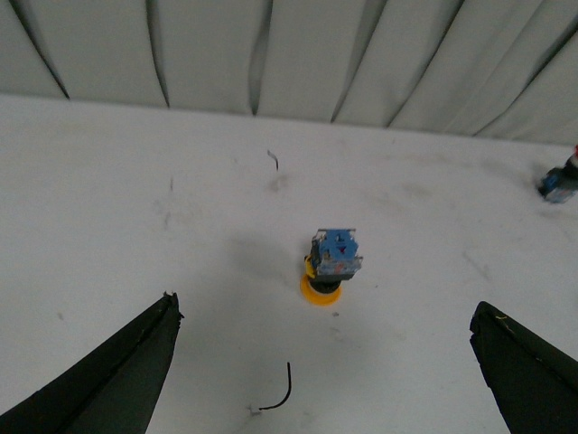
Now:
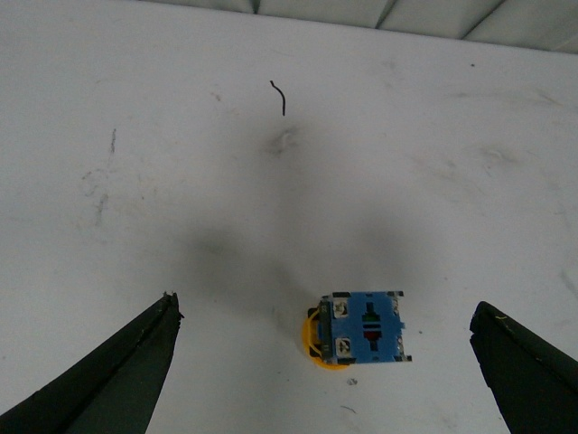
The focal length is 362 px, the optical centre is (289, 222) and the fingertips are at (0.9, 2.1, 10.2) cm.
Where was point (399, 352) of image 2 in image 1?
[356, 254]
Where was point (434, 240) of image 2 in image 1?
[380, 235]
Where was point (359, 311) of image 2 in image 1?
[333, 237]
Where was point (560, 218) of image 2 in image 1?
[458, 223]
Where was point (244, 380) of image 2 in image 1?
[265, 314]
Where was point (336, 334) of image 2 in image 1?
[321, 248]
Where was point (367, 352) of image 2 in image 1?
[339, 254]
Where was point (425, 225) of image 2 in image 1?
[373, 227]
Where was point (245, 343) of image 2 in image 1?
[264, 293]
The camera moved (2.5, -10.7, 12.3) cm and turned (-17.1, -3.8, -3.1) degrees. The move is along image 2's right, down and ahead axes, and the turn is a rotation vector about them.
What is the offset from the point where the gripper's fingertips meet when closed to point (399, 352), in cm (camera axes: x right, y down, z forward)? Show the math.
Match in image 1: (356, 254)
Lens distortion: small
Without the rotation = (356, 254) rotated by (17.1, 3.8, 3.1) degrees = (384, 149)
Shift in y = 149 - 352 = -203 px
Pixels from centre = 149 - 222 = -73 px
Depth = (focal length * move down - pixels from centre * move ahead) / shift = (362 * (-10.7) - (-73) * 12.3) / (-203) = (-3873.4 - (-897.9)) / (-203) = -2975.5 / (-203) = 14.7 cm
Right of the camera = (x - centre x) * depth / focal length = (399 - 289) * 14.7 / 362 = 4.5 cm
Down from the camera = (y - centre y) * depth / focal length = (352 - 222) * 14.7 / 362 = 5.3 cm
Offset = (right, down, depth) - fingertips = (4.5, 5.3, 14.7) - (0.9, 2.1, 10.2) = (3.6, 3.2, 4.5) cm
If I closed now, would that point be between the fingertips? no
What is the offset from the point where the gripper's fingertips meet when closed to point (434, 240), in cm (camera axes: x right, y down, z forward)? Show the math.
Match in image 1: (380, 235)
Lens distortion: small
Without the rotation = (380, 235) rotated by (17.1, 3.8, 3.1) degrees = (412, 130)
Shift in y = 130 - 240 = -110 px
Pixels from centre = 130 - 222 = -92 px
Depth = (focal length * move down - pixels from centre * move ahead) / shift = (362 * (-10.7) - (-92) * 12.3) / (-110) = (-3873.4 - (-1131.6)) / (-110) = -2741.8 / (-110) = 24.9 cm
Right of the camera = (x - centre x) * depth / focal length = (434 - 289) * 24.9 / 362 = 10.0 cm
Down from the camera = (y - centre y) * depth / focal length = (240 - 222) * 24.9 / 362 = 1.2 cm
Offset = (right, down, depth) - fingertips = (10.0, 1.2, 24.9) - (0.9, 2.1, 10.2) = (9.1, -0.9, 14.7) cm
If I closed now, would that point be between the fingertips? no
